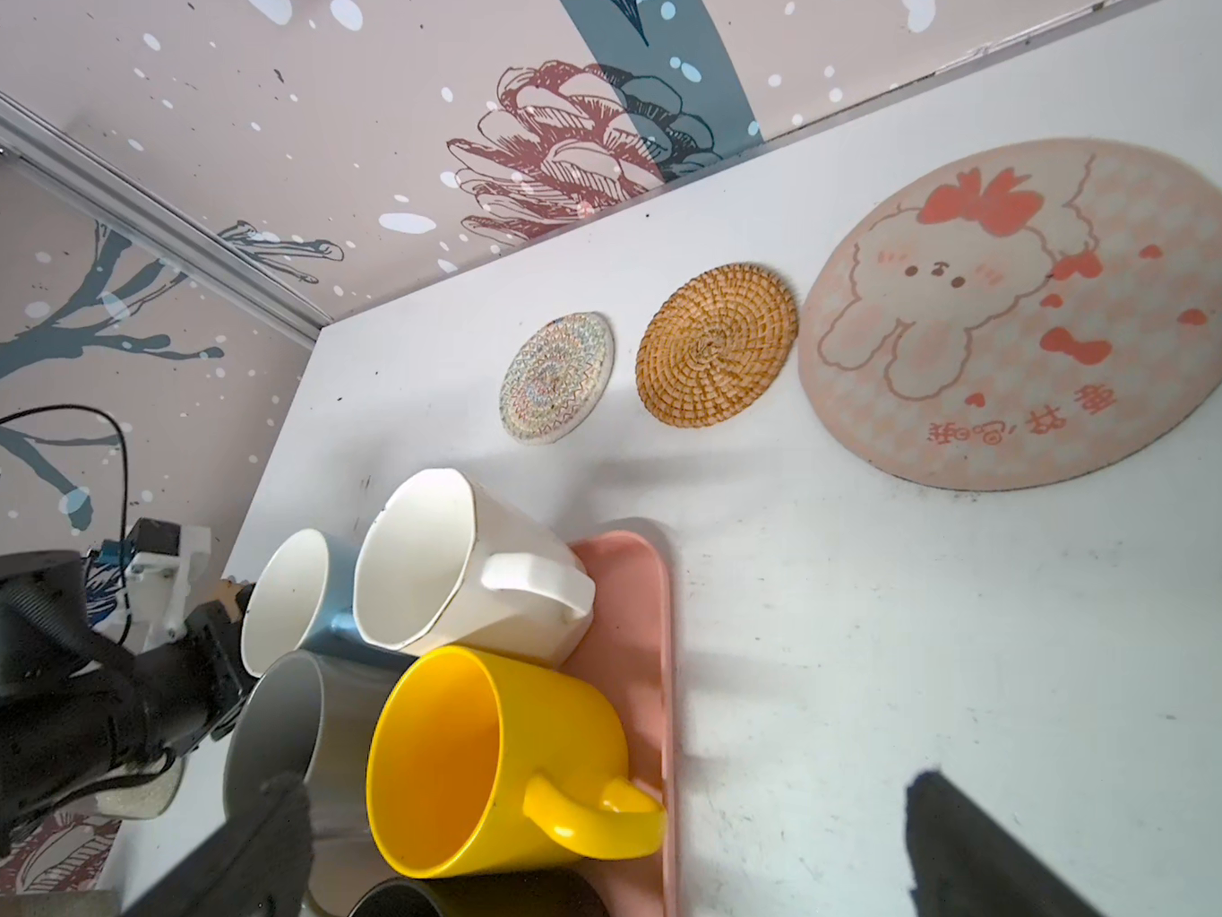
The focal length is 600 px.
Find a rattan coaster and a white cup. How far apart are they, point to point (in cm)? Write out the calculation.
Rattan coaster: at (714, 345), depth ≈ 37.2 cm
White cup: at (494, 573), depth ≈ 25.9 cm
Offset across the image ≈ 15.9 cm
Depth offset = 37.2 − 25.9 = 11.3 cm
Distance = √(offset across the image² + depth offset²) = √(15.9² + 11.3²) = 19.5 cm
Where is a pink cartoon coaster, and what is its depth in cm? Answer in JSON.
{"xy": [1025, 315], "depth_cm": 27.4}
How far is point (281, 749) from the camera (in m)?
0.310
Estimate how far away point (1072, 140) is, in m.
0.294
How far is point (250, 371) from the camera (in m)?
0.770
